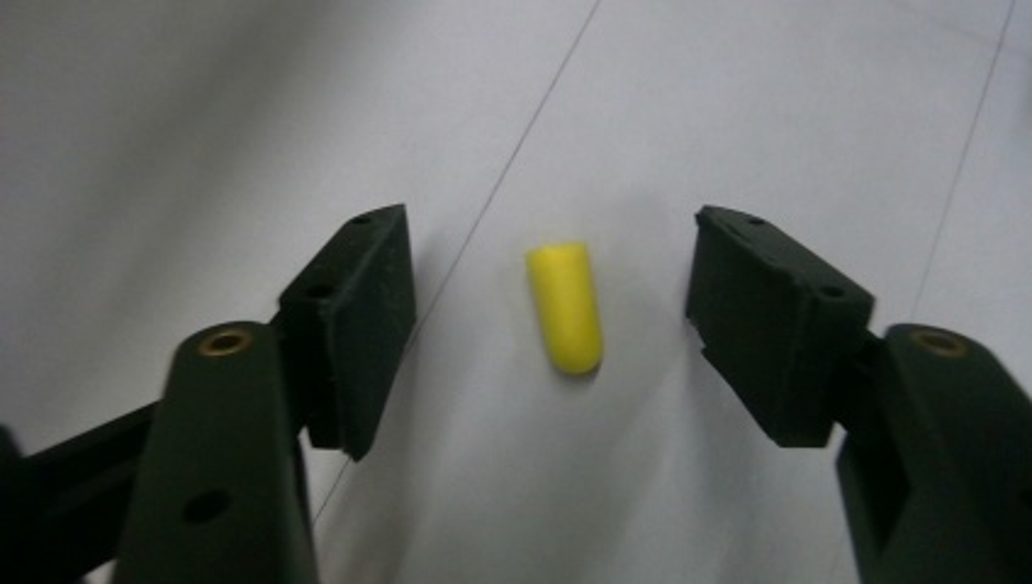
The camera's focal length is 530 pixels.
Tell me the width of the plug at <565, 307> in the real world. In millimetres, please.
11 millimetres
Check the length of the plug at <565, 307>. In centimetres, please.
2.6 centimetres
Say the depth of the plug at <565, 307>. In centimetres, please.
9.9 centimetres
